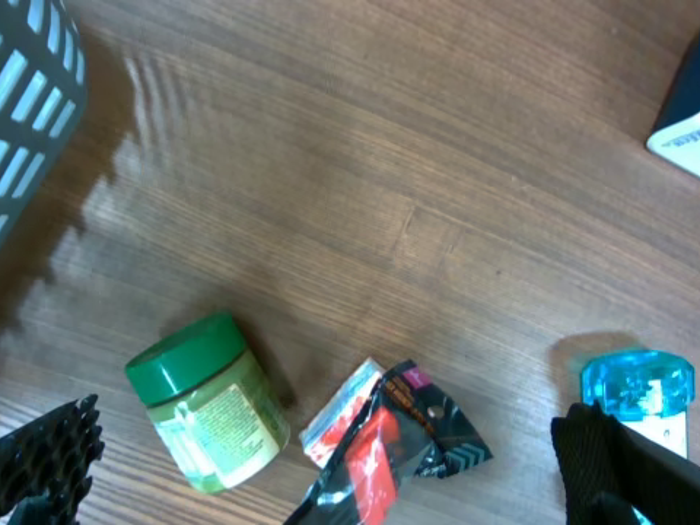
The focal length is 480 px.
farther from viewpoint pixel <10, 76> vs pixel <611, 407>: Pixel <611, 407>
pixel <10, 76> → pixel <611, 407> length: 39.2 cm
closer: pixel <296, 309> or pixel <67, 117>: Pixel <67, 117>
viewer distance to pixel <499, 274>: 34.4 cm
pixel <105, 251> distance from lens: 28.7 cm
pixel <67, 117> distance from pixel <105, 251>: 8.4 cm
